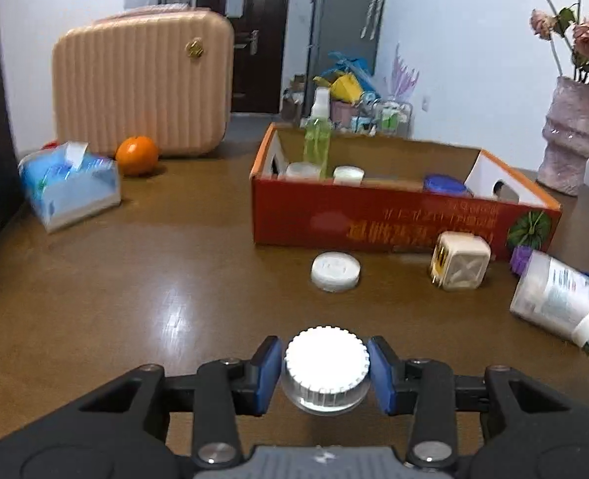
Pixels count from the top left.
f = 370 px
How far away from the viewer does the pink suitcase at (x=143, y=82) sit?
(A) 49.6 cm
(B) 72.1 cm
(A) 49.6 cm
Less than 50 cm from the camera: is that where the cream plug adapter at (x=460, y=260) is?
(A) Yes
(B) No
(A) Yes
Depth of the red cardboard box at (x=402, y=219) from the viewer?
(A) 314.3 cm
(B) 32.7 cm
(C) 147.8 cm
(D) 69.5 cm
(B) 32.7 cm
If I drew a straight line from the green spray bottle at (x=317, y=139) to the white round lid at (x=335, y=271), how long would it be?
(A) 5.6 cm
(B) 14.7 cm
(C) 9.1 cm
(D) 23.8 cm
(D) 23.8 cm
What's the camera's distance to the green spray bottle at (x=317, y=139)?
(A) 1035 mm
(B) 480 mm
(B) 480 mm
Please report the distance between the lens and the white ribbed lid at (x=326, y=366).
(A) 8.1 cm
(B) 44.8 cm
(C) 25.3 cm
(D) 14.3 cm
(D) 14.3 cm
